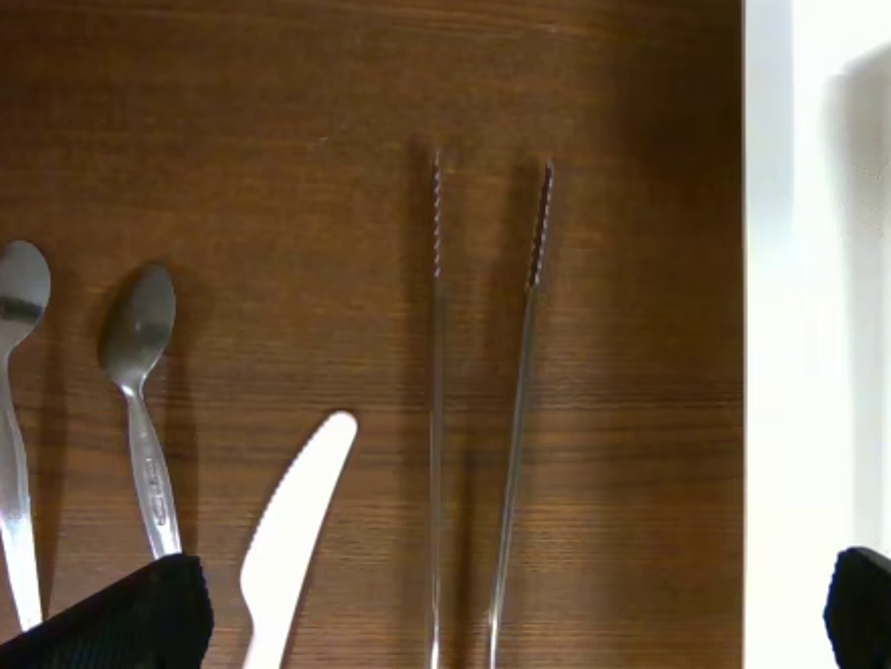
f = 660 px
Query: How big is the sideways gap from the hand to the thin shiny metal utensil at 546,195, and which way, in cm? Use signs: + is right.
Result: 0.9
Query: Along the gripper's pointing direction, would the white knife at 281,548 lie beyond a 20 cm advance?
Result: No.
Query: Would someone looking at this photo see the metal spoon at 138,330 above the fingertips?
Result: Yes.
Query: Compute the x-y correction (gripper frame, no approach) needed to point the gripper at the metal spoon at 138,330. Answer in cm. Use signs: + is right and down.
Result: -13.7, 2.3
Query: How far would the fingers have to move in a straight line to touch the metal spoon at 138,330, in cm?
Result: 19.9
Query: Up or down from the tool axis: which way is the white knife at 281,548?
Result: down
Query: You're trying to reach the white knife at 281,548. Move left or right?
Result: left
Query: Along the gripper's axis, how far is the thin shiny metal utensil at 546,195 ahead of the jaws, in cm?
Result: 17.9
